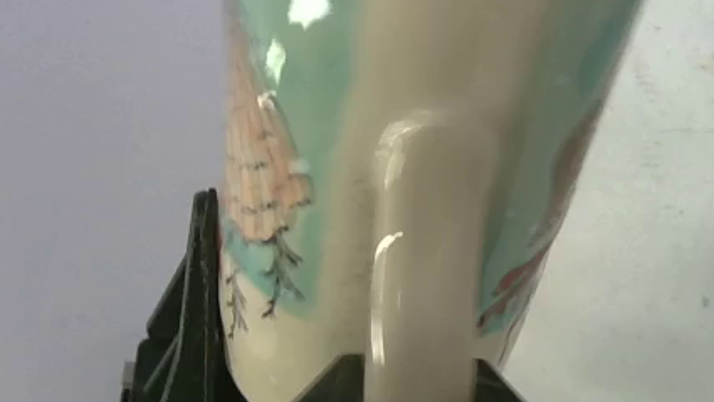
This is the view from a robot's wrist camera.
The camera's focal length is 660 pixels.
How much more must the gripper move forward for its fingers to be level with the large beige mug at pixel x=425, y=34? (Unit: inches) 0.5
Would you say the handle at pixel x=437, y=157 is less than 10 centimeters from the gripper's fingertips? Yes
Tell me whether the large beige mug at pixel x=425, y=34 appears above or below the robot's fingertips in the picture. Above
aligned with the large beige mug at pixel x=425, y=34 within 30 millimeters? No
